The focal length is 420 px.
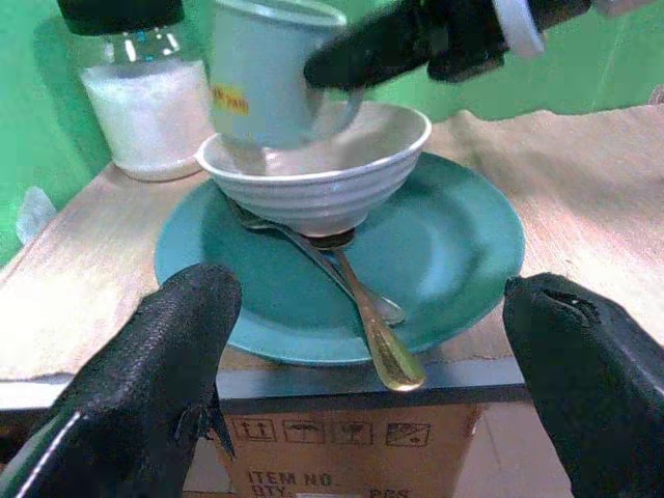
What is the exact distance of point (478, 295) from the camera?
225mm

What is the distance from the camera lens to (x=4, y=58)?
31.0 centimetres

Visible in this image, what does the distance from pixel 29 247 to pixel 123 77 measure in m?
0.15

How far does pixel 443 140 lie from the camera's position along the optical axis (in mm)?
421

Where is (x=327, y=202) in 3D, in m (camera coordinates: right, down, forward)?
(-0.005, -0.026, 0.231)

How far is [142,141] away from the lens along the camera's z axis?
0.37 metres

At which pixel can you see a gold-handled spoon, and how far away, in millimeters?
(368, 327), 209 millimeters

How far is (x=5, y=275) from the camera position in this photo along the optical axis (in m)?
0.29

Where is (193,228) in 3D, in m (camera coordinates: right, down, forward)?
(-0.095, -0.014, 0.281)

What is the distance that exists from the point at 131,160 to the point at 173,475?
1.209ft

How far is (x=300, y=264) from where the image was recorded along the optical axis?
272mm

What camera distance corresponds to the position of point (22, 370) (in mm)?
229

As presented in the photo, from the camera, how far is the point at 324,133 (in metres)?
0.25

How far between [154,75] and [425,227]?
0.26 meters

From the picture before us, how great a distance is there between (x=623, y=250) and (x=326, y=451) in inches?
16.14

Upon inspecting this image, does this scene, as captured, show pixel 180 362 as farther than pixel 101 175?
No

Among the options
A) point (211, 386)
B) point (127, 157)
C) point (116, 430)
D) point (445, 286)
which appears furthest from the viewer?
point (127, 157)

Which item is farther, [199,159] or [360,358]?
[199,159]
